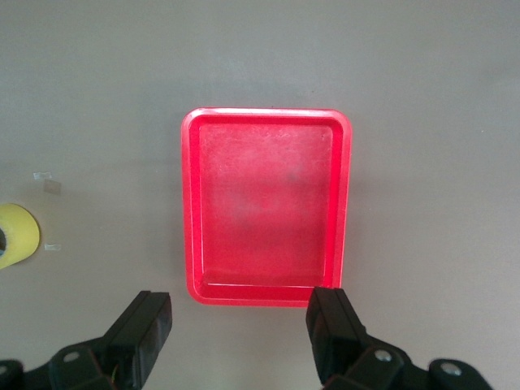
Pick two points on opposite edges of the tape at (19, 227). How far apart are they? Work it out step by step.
Physical size ≈ 9.4 cm
Opposite edges: (19, 206), (19, 260)
Size in the image = 260 - 206 = 54 px
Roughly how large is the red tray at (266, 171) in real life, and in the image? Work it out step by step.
Physical size ≈ 32.9 cm
Opposite edges: (264, 304), (266, 108)
Size in the image = sqrt((266 - 264)^2 + (304 - 108)^2) = 196 px
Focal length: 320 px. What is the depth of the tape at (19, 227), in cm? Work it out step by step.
Depth = focal length * physical size / size in the image = 320 * 9.4 / 54 = 55.7 cm
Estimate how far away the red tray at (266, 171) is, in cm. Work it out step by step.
Depth = focal length * physical size / size in the image = 320 * 32.9 / 196 = 53.7 cm
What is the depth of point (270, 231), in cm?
54.7
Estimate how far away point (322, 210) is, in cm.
53.6
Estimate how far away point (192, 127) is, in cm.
49.2
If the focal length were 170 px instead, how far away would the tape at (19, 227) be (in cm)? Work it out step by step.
Depth = focal length * physical size / size in the image = 170 * 9.4 / 54 = 29.6 cm
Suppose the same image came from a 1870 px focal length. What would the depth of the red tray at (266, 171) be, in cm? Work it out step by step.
Depth = focal length * physical size / size in the image = 1870 * 32.9 / 196 = 313.9 cm
